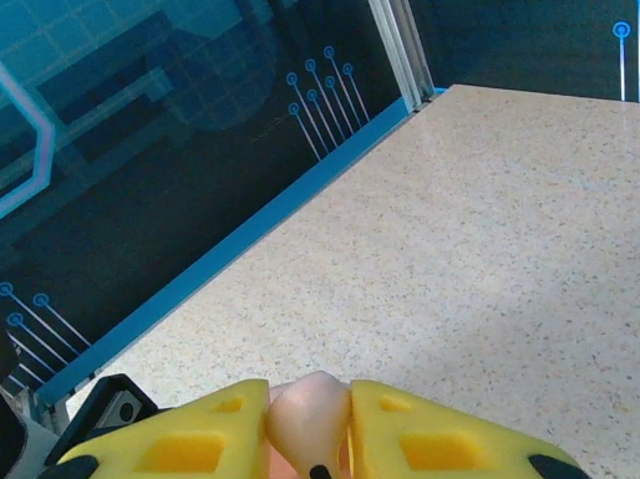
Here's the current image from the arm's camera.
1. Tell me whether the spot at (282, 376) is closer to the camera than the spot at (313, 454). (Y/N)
N.
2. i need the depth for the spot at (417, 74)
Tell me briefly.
789 millimetres, roughly.
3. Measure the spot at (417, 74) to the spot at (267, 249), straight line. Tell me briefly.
I get 392 millimetres.
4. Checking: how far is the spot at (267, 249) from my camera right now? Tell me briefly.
It's 640 millimetres away.
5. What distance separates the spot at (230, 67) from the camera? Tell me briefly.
The camera is 647 millimetres from the spot at (230, 67).
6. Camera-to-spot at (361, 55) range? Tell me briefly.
759 millimetres or so.
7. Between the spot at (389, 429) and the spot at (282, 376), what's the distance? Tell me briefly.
Estimated: 418 millimetres.
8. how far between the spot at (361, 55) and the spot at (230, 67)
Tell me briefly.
Looks like 224 millimetres.
